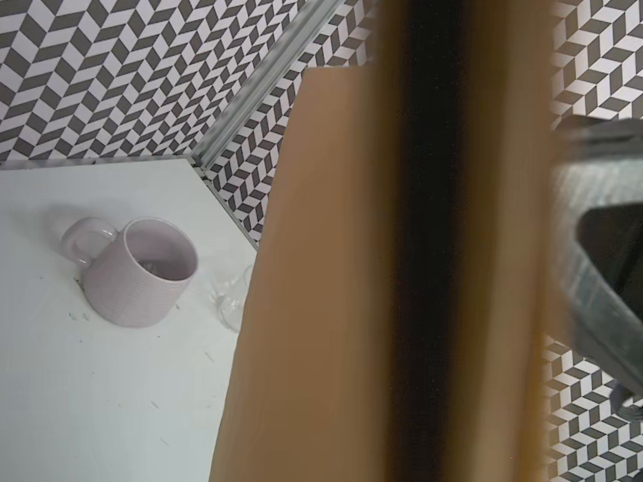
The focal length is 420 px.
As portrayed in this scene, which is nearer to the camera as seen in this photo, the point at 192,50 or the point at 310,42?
the point at 192,50

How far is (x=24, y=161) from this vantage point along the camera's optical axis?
578 mm

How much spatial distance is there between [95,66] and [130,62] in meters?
0.043

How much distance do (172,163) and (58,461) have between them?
0.459 m

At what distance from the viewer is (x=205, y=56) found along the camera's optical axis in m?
0.628

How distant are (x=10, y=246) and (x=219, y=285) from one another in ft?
0.869

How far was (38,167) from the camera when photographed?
600mm

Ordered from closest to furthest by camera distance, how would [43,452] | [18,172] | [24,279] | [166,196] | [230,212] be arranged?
[43,452] → [24,279] → [18,172] → [166,196] → [230,212]

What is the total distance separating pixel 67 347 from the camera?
1.560ft

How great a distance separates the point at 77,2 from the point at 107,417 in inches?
15.54

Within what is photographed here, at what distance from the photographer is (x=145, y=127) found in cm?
67.3

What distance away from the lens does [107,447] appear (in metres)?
0.444

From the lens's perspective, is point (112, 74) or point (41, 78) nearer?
point (41, 78)

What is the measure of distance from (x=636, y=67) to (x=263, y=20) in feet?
1.777

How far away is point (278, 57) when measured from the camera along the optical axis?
2.352 feet

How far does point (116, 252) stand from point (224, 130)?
1.225ft

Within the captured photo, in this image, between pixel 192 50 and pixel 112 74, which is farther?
pixel 192 50

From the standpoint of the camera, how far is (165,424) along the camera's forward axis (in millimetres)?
493

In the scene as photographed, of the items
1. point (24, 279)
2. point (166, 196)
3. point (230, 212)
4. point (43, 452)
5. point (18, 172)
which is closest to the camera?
point (43, 452)

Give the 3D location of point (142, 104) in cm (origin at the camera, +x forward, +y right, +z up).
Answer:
(62.9, -25.1, 18.3)

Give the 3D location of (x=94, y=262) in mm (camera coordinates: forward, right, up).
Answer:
(512, -255, -24)

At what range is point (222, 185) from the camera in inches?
33.06

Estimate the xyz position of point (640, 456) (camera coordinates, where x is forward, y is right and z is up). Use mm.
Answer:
(654, 534, -336)
